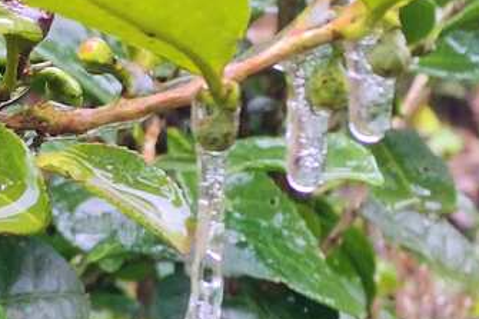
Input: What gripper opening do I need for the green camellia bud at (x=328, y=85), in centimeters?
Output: 1.0 cm.
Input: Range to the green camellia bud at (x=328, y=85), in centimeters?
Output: 42.7 cm.
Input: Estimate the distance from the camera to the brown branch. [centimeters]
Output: 38.8 cm.
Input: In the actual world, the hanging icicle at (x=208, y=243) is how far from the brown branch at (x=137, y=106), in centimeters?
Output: 4.7 cm.
